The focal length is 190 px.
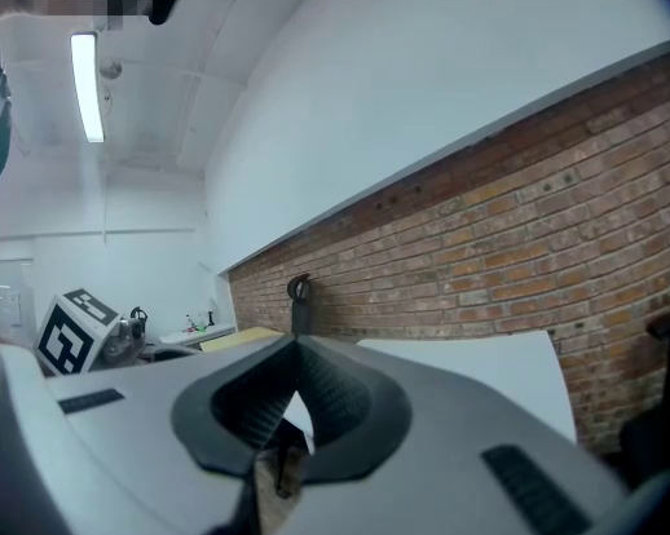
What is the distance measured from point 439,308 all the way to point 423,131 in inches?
25.66

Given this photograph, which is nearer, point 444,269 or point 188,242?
point 444,269

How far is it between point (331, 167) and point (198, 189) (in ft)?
7.985

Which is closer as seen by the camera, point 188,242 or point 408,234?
point 408,234

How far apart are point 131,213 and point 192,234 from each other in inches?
32.25

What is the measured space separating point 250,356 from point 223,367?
14 mm

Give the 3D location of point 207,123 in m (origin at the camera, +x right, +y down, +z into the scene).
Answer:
(-1.370, -1.570, 1.517)

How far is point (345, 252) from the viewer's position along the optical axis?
3.344 ft

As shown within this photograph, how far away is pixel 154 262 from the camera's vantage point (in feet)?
5.528

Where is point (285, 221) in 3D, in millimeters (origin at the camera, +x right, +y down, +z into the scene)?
(-294, -271, 1107)

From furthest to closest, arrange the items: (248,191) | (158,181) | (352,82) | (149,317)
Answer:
(158,181) > (149,317) > (248,191) > (352,82)

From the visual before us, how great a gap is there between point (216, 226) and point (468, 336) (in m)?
2.401

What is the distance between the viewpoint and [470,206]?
61.8cm

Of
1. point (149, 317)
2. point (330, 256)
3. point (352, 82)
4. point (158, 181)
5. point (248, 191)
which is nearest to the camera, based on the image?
point (352, 82)

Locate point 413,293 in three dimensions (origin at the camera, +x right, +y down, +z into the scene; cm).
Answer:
(33.0, 11.4, 81.4)

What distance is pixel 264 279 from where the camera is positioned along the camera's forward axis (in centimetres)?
162.0

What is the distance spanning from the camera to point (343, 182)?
796mm

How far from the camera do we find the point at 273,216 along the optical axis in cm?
118.0

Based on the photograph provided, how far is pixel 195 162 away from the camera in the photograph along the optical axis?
2.017 metres

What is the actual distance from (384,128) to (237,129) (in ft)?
5.162

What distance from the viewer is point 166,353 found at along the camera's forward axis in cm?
17.8

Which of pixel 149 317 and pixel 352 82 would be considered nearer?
pixel 352 82

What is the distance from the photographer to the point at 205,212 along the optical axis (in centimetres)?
222.9
